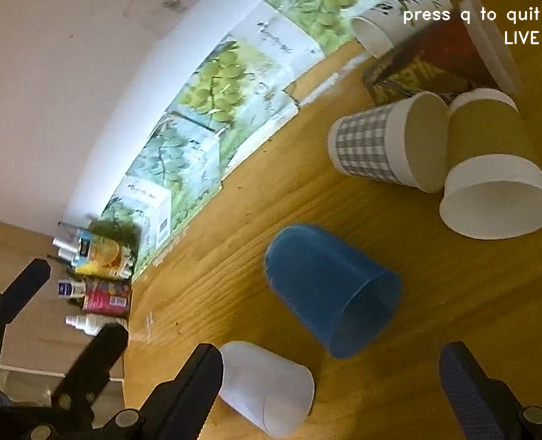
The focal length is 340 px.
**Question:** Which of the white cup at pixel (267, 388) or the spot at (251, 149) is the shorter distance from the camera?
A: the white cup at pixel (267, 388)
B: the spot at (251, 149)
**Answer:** A: the white cup at pixel (267, 388)

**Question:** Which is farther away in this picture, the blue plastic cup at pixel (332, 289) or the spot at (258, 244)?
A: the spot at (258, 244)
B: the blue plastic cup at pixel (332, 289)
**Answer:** A: the spot at (258, 244)

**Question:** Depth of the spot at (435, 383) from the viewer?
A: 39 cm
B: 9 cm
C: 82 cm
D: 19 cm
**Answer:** D: 19 cm

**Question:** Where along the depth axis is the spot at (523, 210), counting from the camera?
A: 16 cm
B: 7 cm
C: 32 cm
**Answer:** A: 16 cm

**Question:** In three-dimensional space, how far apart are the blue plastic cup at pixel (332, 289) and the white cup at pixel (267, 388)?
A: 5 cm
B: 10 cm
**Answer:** B: 10 cm

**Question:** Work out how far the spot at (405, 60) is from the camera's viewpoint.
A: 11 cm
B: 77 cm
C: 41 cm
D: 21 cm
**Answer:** D: 21 cm

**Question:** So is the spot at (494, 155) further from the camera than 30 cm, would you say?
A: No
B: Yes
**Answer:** A: No

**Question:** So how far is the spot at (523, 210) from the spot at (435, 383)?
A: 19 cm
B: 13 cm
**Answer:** B: 13 cm

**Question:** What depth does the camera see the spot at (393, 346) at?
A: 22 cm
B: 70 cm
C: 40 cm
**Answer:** A: 22 cm

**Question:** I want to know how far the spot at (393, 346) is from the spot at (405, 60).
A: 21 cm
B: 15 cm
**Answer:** A: 21 cm

